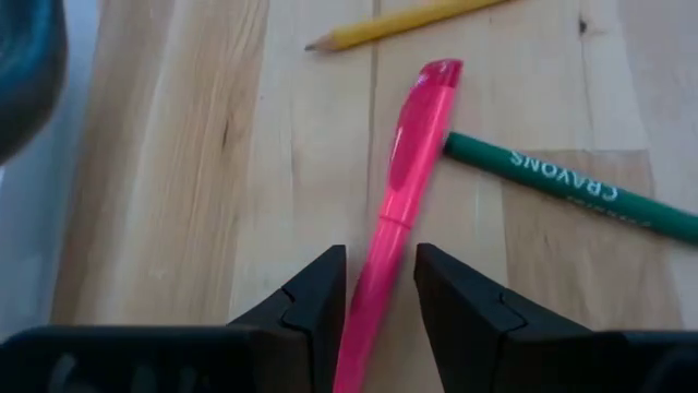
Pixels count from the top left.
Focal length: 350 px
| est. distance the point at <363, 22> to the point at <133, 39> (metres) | 0.097 |
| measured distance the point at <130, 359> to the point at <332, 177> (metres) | 0.088 |
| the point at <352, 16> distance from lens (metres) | 0.137 |
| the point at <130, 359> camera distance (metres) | 0.035 |
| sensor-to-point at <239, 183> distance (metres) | 0.122 |
